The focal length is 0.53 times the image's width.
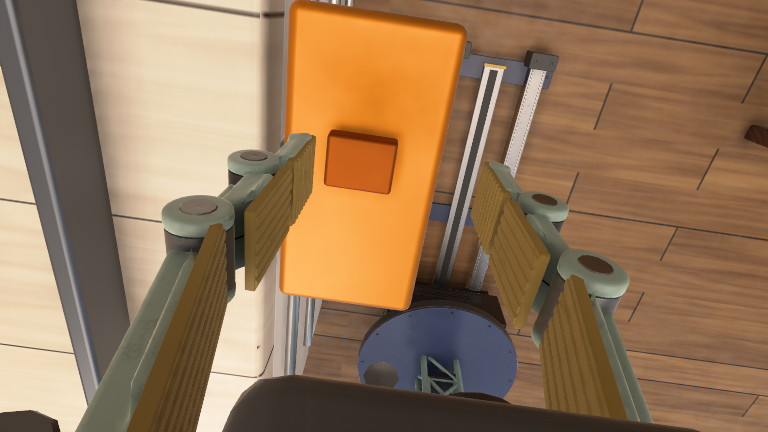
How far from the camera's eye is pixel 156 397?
0.236 ft

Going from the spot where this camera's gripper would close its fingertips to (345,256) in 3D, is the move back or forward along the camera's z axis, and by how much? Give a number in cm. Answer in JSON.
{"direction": "forward", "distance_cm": 14.8}

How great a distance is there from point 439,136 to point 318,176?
0.315 feet

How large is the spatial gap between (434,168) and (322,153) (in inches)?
3.33

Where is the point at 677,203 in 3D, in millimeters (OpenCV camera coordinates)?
(908, -39, 1299)

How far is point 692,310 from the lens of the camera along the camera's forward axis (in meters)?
1.475

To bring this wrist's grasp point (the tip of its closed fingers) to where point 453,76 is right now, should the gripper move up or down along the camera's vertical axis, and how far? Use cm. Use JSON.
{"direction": "up", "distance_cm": 8.4}

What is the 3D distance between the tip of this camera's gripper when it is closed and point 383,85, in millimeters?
116

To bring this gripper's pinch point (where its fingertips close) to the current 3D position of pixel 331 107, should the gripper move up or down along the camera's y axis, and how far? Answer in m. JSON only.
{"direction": "up", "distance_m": 0.066}

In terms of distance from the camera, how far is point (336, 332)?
5.200 ft

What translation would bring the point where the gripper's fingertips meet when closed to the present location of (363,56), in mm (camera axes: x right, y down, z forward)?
(-19, -96, 77)

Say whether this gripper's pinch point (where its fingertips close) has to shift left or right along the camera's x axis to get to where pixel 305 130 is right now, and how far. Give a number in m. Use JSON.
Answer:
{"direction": "left", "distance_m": 0.063}

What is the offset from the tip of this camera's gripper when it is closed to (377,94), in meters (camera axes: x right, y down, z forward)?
(-0.010, -0.074, 0.087)

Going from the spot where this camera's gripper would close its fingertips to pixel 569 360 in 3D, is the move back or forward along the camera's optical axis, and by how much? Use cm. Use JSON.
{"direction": "back", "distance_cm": 9.3}

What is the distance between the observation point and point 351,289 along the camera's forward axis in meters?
0.368

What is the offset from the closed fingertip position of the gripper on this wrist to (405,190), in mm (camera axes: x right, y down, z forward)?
(11, -9, 119)

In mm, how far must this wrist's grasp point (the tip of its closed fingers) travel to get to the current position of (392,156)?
95

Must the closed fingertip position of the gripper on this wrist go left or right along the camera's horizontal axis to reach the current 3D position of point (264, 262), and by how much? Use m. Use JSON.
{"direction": "left", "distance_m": 0.049}

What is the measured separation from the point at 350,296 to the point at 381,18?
0.735 ft

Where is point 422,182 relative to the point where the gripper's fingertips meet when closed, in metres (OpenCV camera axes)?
(0.024, -0.015, 0.115)
